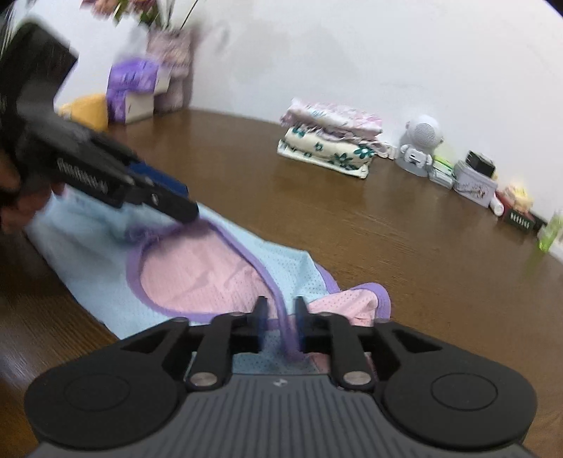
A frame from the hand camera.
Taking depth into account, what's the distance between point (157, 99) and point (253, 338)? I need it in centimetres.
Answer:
About 71.5 centimetres apart.
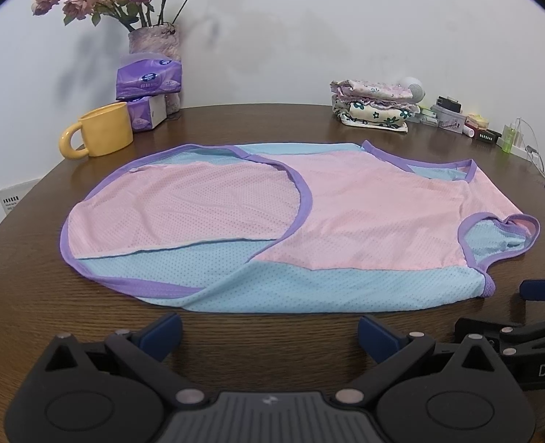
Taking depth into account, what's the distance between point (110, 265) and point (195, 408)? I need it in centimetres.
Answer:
About 17.6 centimetres apart.
